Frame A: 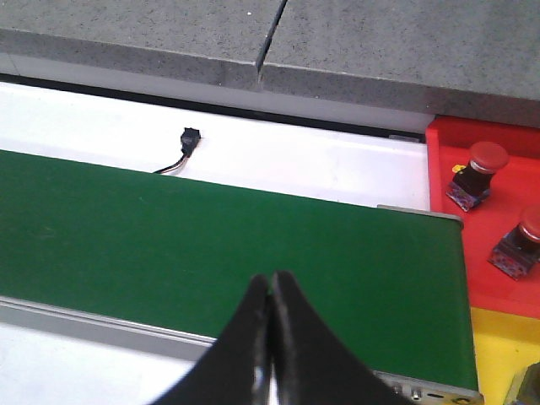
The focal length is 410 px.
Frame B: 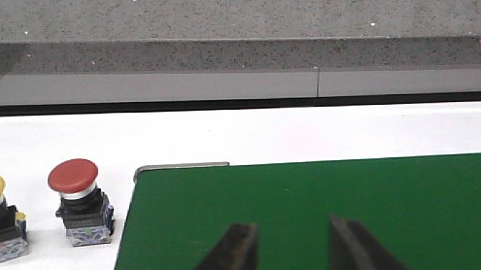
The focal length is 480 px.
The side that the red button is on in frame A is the right.
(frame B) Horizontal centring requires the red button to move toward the right.
